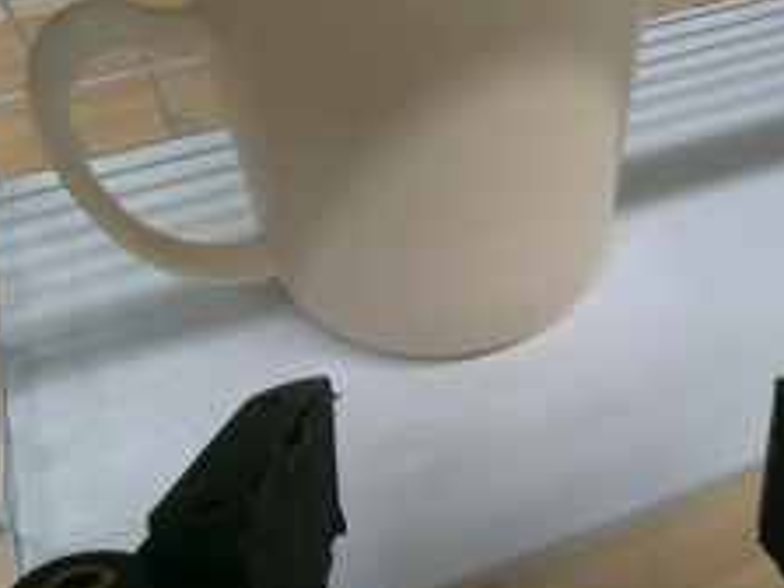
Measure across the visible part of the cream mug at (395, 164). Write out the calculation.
True size ≈ 10.7 cm
Endpoints: (54, 164), (617, 164)
Apparent size = 617 − 54 = 563 px
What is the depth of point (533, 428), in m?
0.172
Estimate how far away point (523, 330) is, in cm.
18.0
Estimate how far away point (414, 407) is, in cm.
17.5
